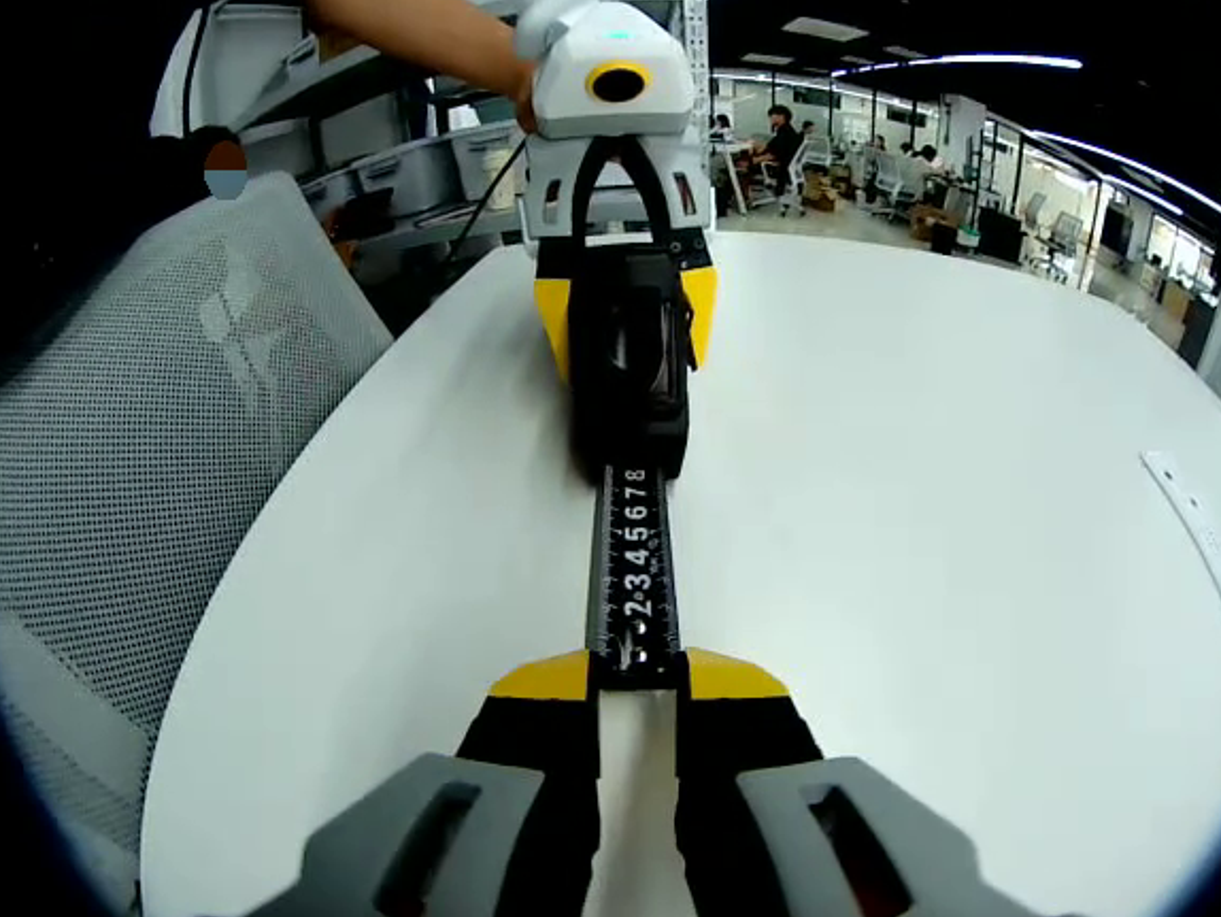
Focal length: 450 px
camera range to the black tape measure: 13.0 cm.
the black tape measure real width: 2.6 cm.
